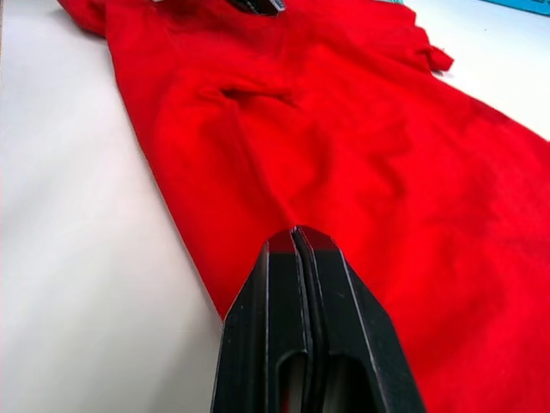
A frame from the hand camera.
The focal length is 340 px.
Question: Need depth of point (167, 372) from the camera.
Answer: Approximately 12cm

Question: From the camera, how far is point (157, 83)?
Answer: Approximately 20cm

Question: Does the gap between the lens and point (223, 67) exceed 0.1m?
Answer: Yes

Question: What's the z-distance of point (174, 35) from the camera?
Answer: Approximately 24cm

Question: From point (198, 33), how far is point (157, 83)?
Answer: Approximately 8cm

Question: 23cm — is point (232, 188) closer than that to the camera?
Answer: Yes

